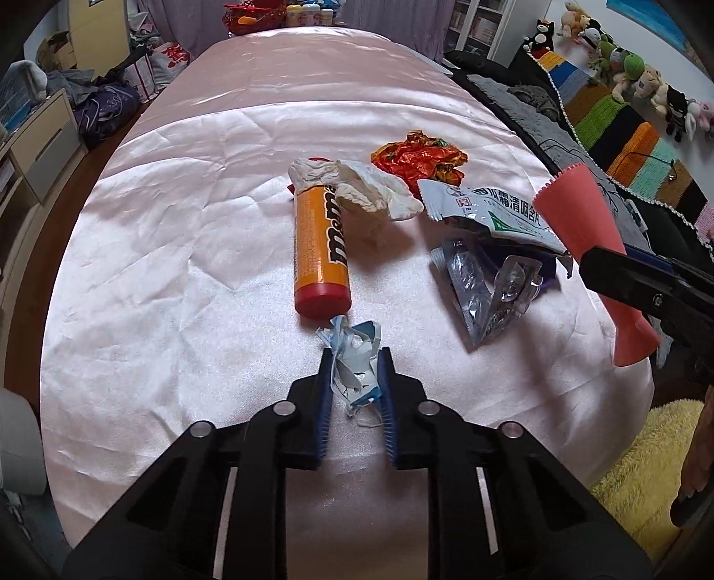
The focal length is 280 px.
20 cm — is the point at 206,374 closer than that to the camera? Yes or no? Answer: yes
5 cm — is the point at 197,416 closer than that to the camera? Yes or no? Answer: no
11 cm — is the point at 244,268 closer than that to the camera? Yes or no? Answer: no
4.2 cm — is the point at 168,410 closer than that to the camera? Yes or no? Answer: no
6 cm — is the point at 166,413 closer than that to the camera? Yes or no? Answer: no
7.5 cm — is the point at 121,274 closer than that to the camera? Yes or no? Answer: no
